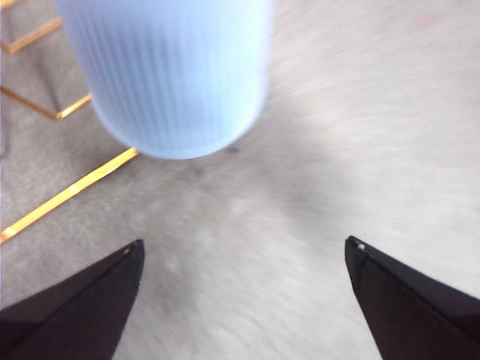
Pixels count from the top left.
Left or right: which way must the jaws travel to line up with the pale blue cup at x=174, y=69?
Left
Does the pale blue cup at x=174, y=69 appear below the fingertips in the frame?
No
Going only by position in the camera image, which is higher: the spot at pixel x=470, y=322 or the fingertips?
The fingertips
